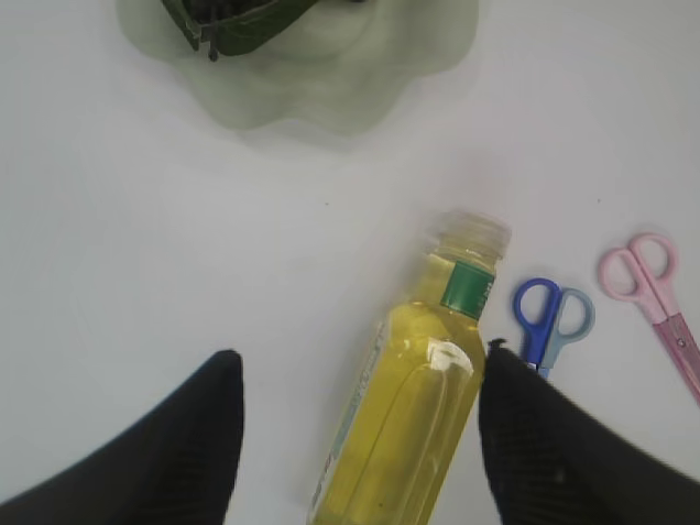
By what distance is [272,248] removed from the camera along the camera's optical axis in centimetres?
35.3

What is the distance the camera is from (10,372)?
350 millimetres

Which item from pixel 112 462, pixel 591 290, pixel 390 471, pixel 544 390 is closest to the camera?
pixel 112 462

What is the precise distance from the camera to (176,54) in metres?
0.34

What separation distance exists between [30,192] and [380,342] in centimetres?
24.6

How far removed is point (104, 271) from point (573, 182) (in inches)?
12.25

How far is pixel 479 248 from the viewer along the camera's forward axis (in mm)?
307

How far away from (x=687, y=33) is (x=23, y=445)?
1.666ft

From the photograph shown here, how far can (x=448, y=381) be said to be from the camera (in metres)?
0.30

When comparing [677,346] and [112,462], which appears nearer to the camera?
[112,462]

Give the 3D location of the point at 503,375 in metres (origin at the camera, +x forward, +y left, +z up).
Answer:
(0.103, -0.029, -0.021)

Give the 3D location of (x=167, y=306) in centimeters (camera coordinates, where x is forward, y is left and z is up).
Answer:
(35.1, 11.7, -2.8)

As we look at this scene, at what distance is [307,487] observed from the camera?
0.35 m

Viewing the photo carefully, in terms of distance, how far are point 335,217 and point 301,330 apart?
0.08m

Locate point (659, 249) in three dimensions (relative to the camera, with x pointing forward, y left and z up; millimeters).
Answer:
(354, -201, 9)

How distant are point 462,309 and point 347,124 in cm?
14.4

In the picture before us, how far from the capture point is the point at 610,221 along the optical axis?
355 millimetres

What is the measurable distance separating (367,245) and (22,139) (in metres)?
0.23

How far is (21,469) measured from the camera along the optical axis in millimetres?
348

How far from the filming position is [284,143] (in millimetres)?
355

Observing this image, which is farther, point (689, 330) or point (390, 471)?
point (689, 330)

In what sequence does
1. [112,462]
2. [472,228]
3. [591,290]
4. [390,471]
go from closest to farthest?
[112,462] → [390,471] → [472,228] → [591,290]
